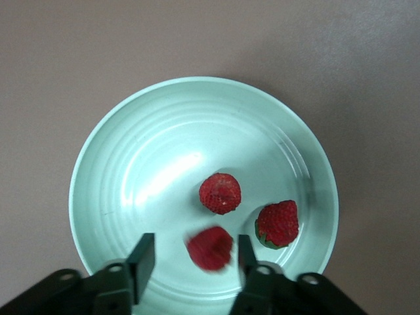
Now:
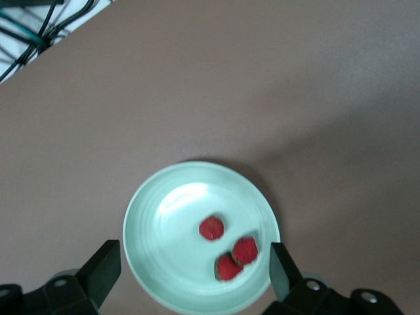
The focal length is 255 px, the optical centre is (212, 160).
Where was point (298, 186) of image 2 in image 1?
[351, 115]
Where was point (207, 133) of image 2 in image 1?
[201, 39]
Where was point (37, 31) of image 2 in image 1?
out of view
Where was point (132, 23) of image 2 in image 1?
out of view
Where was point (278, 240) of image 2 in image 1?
[334, 199]
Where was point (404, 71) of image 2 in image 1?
out of view
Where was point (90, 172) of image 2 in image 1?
[10, 124]
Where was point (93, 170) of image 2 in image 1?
[16, 119]
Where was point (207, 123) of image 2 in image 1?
[200, 22]
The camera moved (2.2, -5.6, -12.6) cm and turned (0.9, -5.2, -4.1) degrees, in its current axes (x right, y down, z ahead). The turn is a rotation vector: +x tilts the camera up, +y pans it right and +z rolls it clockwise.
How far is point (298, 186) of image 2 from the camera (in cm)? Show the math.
Match in image 1: (351, 115)
Lens distortion: small
Corrected for the turn = (351, 115) rotated by (-0.9, 5.2, 4.1) degrees = (385, 128)
Disparity in x = 385 - 298 = 87 px
Pixels from centre = 385 - 212 = 173 px
Depth = (focal length * move right - pixels from centre * move ahead) / disparity = (255 * 2.2 - 173 * (-12.6)) / 87 = (561 - (-2179.8)) / 87 = 2740.8 / 87 = 31.5 cm
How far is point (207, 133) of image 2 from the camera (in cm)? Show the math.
Match in image 1: (201, 39)
Lens distortion: small
Corrected for the turn = (201, 39) rotated by (-0.9, 5.2, 4.1) degrees = (233, 44)
Disparity in y = 44 - 133 = -89 px
Pixels from centre = 44 - 160 = -116 px
Depth = (focal length * move down - pixels from centre * move ahead) / disparity = (255 * (-5.6) - (-116) * (-12.6)) / (-89) = (-1428 - 1461.6) / (-89) = -2889.6 / (-89) = 32.5 cm
